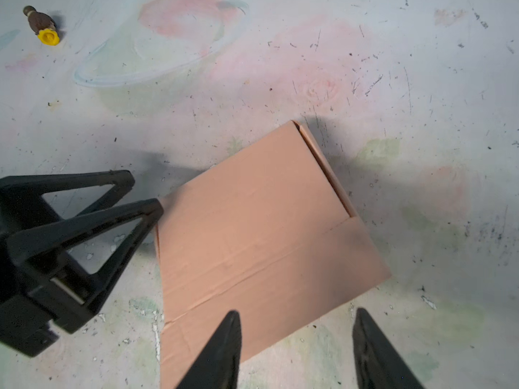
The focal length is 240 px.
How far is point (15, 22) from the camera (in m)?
0.442
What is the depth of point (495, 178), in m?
0.206
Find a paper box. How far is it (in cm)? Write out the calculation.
Position in the image: (266, 248)
Edges: (163, 300), (346, 195)
Size in pixels = sqrt((346 - 163)^2 + (300 - 195)^2) = 211 px
Physical size ≈ 14.7 cm
Distance from the camera = focal length * physical size / size in pixels = 240 * 14.7 / 211 = 16.7 cm
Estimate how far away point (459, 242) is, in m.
0.197
